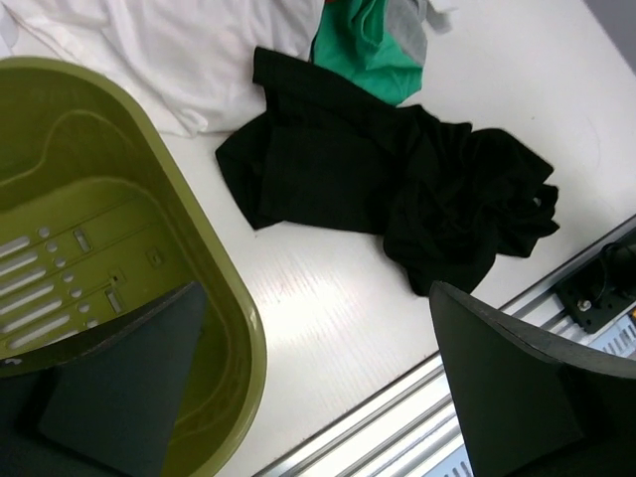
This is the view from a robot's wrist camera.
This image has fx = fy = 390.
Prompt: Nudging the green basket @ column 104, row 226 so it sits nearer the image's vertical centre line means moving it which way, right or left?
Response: right

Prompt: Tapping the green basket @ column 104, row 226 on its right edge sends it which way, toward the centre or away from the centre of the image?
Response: away from the centre

